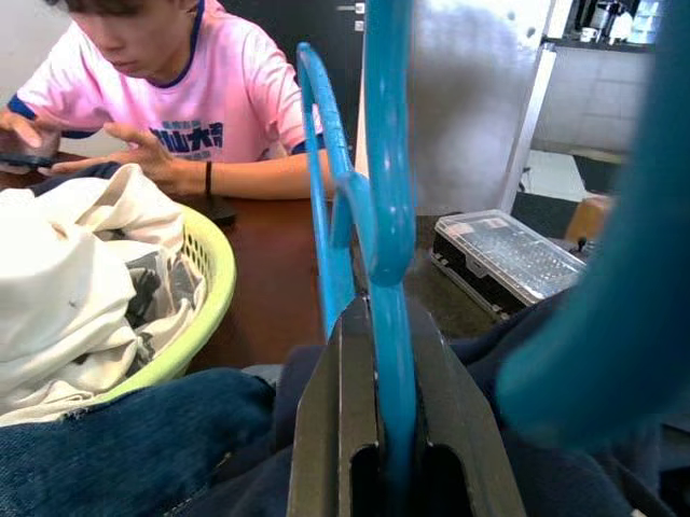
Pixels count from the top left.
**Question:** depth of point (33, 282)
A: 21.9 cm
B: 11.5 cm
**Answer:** A

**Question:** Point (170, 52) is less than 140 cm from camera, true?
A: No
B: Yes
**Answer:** B

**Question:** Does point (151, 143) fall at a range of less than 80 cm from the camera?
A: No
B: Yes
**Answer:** B

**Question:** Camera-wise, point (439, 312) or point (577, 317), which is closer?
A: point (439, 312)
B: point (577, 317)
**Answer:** B

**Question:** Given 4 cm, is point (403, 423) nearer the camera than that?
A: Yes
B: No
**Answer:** B

